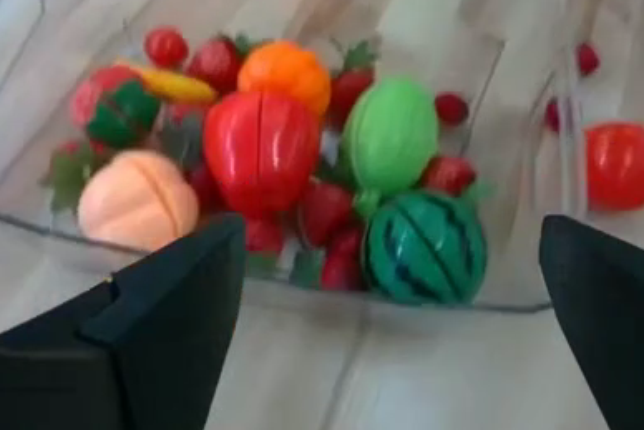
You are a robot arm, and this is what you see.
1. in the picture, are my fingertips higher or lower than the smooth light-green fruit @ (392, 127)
The fingertips are lower in the picture.
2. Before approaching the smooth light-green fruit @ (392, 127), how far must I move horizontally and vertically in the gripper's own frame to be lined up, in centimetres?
Go 1.3cm right and 3.3cm down.
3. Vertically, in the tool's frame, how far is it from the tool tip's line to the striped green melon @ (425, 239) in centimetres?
The striped green melon @ (425, 239) is 6.6cm down.
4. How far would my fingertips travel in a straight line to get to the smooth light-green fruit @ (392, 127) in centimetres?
Around 17.5cm, I'd say.
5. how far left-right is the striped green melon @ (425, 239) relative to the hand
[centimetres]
Something like 2.4cm right.
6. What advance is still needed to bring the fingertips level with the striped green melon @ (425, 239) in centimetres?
Something like 11.2cm.
